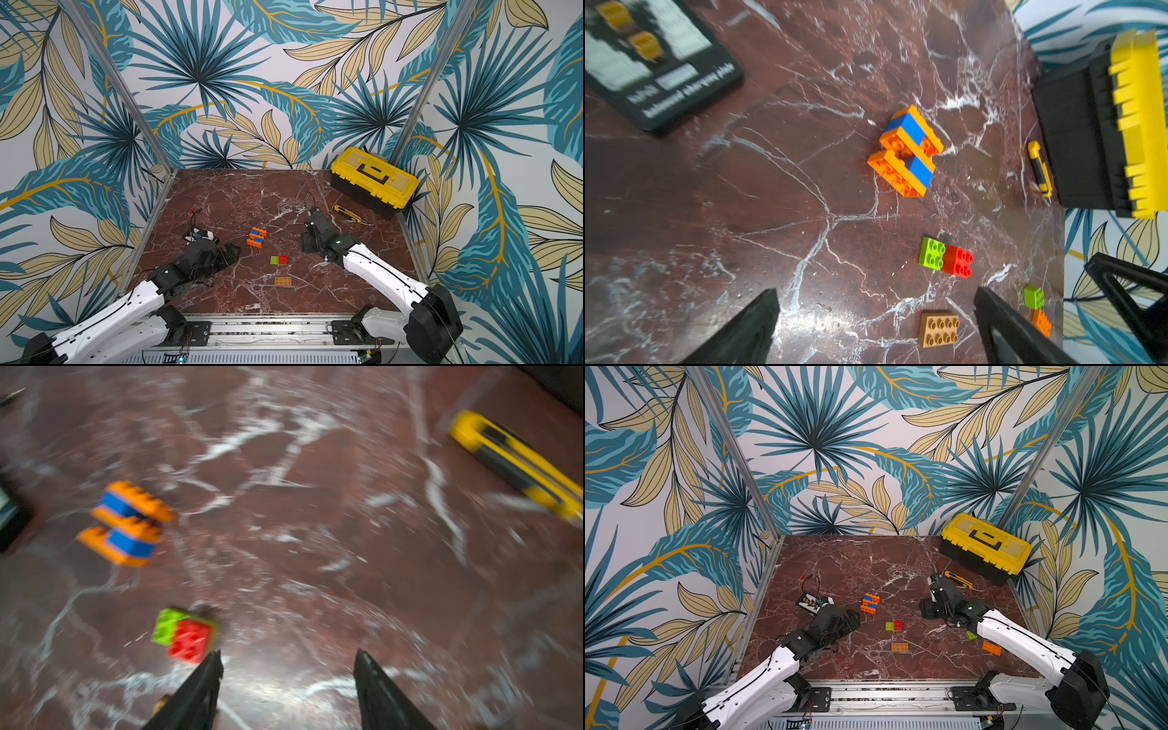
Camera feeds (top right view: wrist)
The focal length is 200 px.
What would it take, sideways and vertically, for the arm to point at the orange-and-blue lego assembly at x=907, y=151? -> right 4 cm / up 2 cm
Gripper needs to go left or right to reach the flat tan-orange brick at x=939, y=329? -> right
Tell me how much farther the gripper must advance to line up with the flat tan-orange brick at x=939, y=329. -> roughly 9 cm
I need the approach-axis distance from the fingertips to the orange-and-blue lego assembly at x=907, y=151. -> roughly 15 cm
